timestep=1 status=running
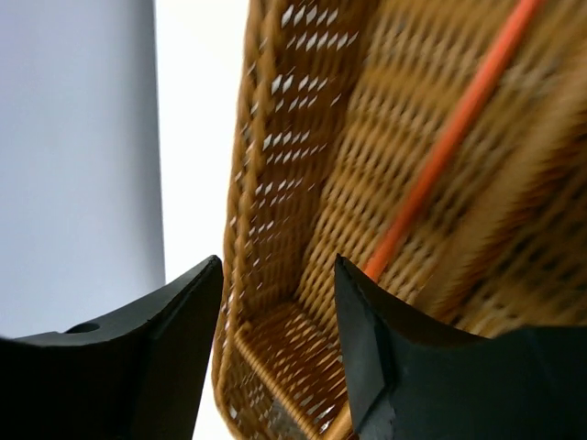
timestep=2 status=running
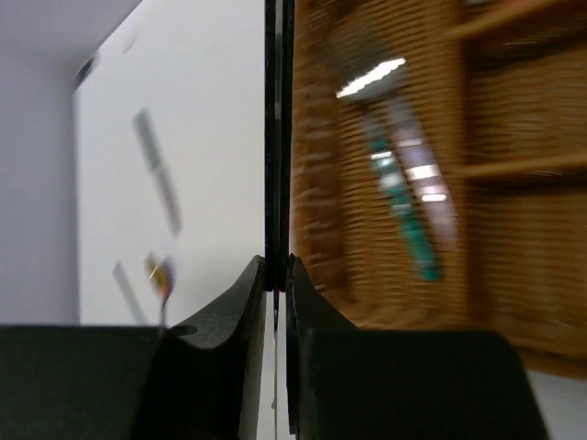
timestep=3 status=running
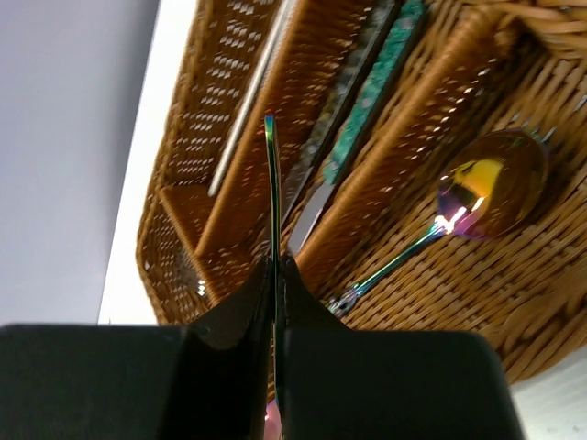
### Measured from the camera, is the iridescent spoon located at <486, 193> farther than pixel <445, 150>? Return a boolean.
false

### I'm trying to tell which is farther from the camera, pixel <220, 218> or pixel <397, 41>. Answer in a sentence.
Comparing pixel <220, 218> with pixel <397, 41>, the object at greater depth is pixel <220, 218>.

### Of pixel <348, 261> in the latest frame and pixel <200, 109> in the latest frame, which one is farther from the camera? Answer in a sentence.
Comparing pixel <200, 109> in the latest frame with pixel <348, 261> in the latest frame, the object at greater depth is pixel <200, 109> in the latest frame.

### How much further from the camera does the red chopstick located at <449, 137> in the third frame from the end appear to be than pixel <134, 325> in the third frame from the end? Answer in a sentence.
Depth-wise, the red chopstick located at <449, 137> in the third frame from the end exceeds pixel <134, 325> in the third frame from the end by 6.4 centimetres.

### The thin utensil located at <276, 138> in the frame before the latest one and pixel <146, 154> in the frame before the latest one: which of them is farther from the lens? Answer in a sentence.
For the thin utensil located at <276, 138> in the frame before the latest one versus pixel <146, 154> in the frame before the latest one, the deeper object is pixel <146, 154> in the frame before the latest one.

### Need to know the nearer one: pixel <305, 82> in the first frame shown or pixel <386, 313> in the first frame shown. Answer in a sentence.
Between pixel <386, 313> in the first frame shown and pixel <305, 82> in the first frame shown, the nearer to the camera turns out to be pixel <386, 313> in the first frame shown.

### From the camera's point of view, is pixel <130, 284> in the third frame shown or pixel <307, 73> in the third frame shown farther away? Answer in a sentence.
Comparing pixel <130, 284> in the third frame shown and pixel <307, 73> in the third frame shown, the more distant object is pixel <130, 284> in the third frame shown.

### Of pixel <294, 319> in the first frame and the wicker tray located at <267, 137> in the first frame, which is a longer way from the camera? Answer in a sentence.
Measured from the camera, the farther of pixel <294, 319> in the first frame and the wicker tray located at <267, 137> in the first frame is pixel <294, 319> in the first frame.

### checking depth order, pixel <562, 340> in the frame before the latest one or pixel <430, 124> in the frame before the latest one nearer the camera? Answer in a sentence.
The nearer to the camera, of pixel <562, 340> in the frame before the latest one and pixel <430, 124> in the frame before the latest one, is pixel <562, 340> in the frame before the latest one.

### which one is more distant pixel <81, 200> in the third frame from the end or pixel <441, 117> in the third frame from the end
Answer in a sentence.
Of the two, pixel <81, 200> in the third frame from the end and pixel <441, 117> in the third frame from the end, the farther is pixel <81, 200> in the third frame from the end.

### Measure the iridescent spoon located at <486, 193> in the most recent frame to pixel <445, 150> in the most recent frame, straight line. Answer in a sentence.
In the real scene, the iridescent spoon located at <486, 193> in the most recent frame and pixel <445, 150> in the most recent frame are separated by 4.9 centimetres, point to point.

